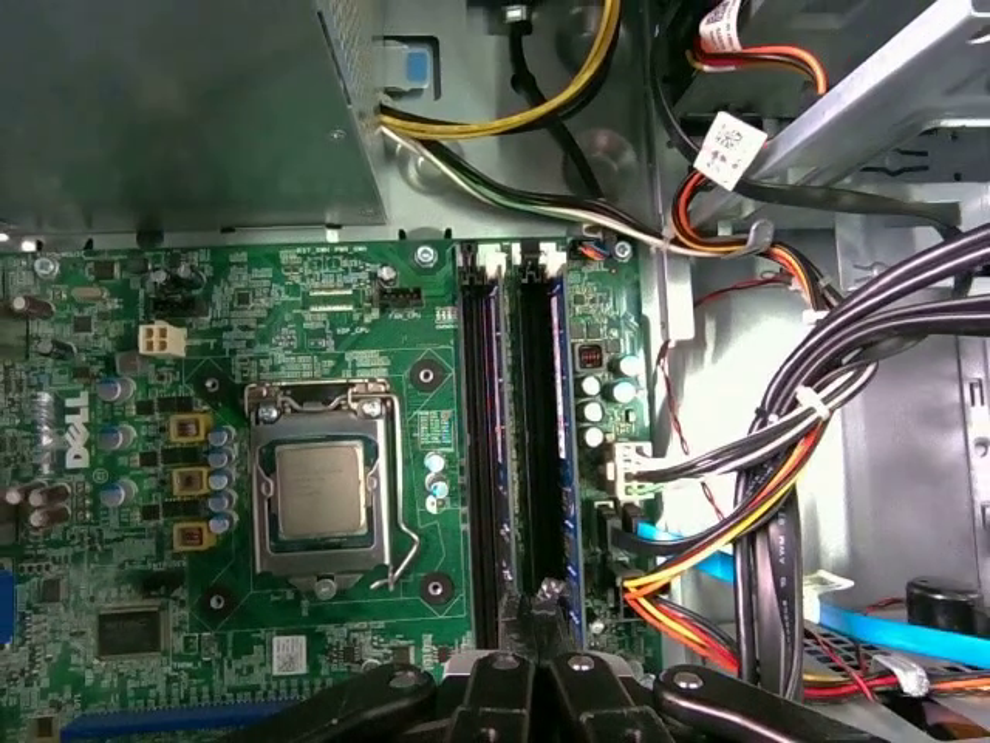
1. Looking at this image, is the square metal-lidded processor socket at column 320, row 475 too wide for a gripper whose fingers open to 1.6 cm? True or false?
True
2. In the camera's frame, what displacement brings the motherboard at column 290, row 463 to where the square metal-lidded processor socket at column 320, row 475 is? Give left/right, up/down and forward/back. Measure in cm. Roughly is fine.
1 right / 0 down / 0 forward
